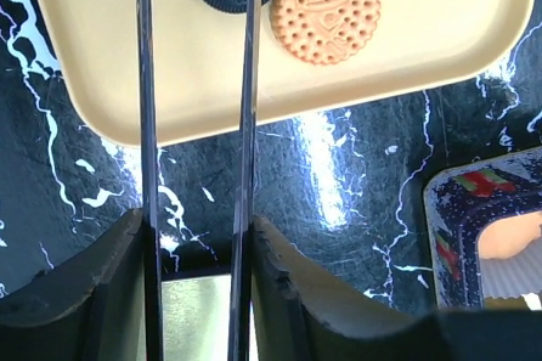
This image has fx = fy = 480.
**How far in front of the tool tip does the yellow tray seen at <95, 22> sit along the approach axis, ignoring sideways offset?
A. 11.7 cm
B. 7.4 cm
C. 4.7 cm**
A.

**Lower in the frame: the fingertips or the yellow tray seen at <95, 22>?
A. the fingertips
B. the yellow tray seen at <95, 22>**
A.

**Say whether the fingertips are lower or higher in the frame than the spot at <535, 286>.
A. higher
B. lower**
A.

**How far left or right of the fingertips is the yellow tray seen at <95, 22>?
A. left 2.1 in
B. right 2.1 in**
A.

